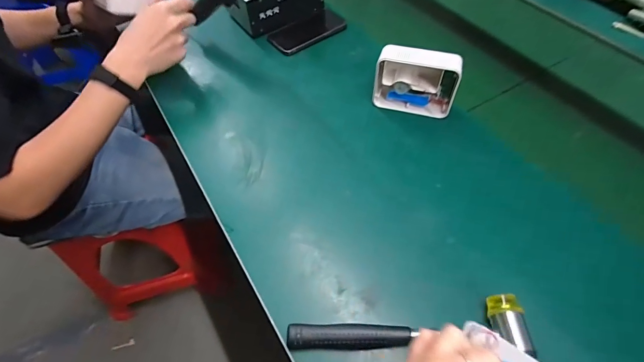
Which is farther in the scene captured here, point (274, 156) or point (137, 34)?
point (274, 156)

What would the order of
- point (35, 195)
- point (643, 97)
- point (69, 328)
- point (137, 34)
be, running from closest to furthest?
point (35, 195) → point (137, 34) → point (643, 97) → point (69, 328)

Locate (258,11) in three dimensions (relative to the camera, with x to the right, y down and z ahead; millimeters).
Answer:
(-129, -342, 692)

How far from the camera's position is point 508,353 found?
0.995 ft

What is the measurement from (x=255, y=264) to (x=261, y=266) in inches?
0.52

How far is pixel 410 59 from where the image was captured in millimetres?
525

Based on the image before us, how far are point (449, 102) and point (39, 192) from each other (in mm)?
636

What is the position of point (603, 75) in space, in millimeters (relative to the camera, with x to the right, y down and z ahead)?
(608, -229, 742)

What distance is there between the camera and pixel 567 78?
0.763m

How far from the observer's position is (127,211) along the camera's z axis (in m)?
0.711

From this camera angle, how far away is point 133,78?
1.771ft

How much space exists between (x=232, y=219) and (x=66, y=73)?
1.579 feet

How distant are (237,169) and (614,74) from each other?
0.821m

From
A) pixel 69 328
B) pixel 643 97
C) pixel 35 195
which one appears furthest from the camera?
pixel 69 328

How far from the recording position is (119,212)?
2.316 ft

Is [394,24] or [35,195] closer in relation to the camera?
[35,195]

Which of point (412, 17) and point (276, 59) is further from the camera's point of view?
point (412, 17)

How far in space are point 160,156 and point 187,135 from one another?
14.7cm

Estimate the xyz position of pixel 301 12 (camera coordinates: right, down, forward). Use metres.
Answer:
(-0.044, -0.366, 0.748)

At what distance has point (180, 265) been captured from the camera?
1.015 metres

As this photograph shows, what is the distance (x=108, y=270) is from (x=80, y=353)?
0.269 meters

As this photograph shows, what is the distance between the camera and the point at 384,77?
1.844ft

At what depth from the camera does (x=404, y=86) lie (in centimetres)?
55.5
